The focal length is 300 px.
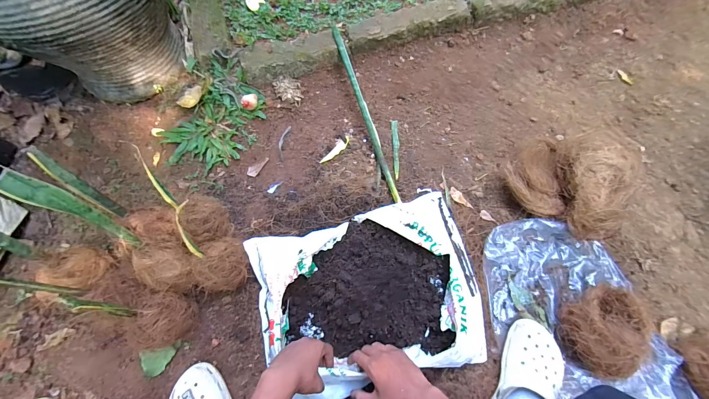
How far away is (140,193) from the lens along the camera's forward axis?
712 millimetres

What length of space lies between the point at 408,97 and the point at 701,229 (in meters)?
0.743

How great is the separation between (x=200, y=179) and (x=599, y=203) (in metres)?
0.849

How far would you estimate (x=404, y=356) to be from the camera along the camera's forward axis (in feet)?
1.697

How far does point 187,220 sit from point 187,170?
0.219 metres

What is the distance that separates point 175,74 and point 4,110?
0.438 meters

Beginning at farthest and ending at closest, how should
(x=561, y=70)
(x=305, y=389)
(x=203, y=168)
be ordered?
(x=561, y=70) > (x=203, y=168) > (x=305, y=389)

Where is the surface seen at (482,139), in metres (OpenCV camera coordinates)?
(0.324, -0.152, 0.768)

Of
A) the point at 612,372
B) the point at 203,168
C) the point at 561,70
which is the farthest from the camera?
the point at 561,70

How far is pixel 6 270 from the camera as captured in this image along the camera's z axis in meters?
0.613

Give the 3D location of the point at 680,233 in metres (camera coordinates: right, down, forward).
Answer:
(0.734, 0.078, 0.683)

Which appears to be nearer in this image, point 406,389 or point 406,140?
point 406,389

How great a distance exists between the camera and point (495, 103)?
805 mm

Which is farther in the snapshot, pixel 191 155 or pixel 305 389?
pixel 191 155

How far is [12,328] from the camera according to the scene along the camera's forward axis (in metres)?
0.582

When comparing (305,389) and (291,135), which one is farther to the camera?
(291,135)

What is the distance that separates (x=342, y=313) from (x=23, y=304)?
2.049 feet

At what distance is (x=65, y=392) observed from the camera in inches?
21.86

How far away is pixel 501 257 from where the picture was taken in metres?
0.635

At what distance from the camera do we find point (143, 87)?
0.752 m

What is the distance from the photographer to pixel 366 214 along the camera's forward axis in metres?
0.660

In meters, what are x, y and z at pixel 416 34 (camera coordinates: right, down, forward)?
(0.170, -0.453, 0.830)

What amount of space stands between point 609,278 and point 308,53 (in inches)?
34.09
